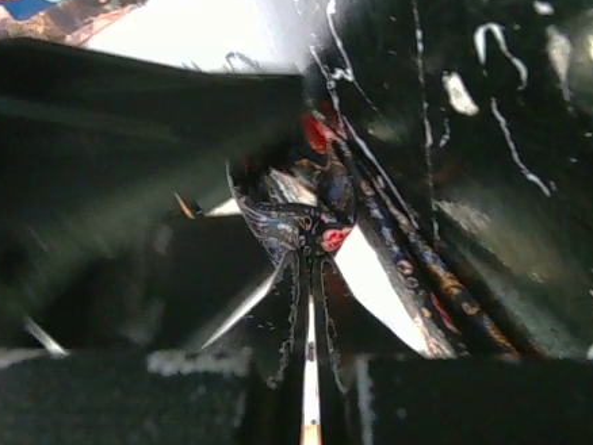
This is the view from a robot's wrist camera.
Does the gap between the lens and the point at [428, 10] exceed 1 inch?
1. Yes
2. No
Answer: 1
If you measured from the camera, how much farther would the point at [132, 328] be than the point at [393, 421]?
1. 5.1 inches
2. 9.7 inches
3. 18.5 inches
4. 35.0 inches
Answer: 1
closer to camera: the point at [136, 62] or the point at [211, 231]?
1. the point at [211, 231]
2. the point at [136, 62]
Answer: 2
